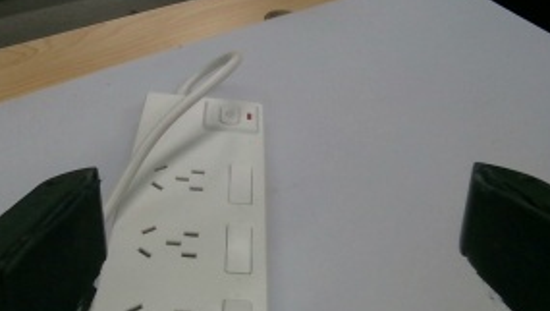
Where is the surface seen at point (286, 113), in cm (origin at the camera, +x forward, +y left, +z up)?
(34.4, -0.9, 3.4)

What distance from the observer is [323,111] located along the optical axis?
35.3 cm

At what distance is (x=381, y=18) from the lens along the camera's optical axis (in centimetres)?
47.3

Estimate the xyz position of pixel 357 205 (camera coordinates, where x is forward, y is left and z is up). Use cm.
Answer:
(29.4, -5.6, -3.5)

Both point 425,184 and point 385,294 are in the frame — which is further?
point 425,184

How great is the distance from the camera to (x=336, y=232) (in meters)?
0.275

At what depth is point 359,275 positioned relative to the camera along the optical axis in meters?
0.258

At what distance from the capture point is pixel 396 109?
37.2cm

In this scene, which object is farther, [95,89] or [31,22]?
[31,22]

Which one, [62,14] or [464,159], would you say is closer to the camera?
[464,159]

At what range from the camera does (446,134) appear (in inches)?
14.20

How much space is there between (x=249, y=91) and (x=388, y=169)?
12.8 cm

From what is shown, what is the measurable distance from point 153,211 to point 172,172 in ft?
0.098

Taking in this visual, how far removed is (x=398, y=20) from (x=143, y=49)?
277 mm

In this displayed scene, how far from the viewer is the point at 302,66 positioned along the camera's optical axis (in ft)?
1.282

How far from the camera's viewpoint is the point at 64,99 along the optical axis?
0.311 metres

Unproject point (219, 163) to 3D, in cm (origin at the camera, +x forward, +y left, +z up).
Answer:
(26.4, 3.6, -0.5)

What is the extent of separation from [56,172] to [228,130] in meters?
0.118

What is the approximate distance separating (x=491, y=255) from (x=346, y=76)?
1.042 feet

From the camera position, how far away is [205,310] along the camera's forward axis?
7.95 inches

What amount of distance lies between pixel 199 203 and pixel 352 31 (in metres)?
0.284

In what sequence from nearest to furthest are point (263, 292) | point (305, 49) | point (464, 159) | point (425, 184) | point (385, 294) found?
point (263, 292), point (385, 294), point (425, 184), point (464, 159), point (305, 49)

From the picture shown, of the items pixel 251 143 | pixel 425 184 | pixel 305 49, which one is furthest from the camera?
pixel 305 49
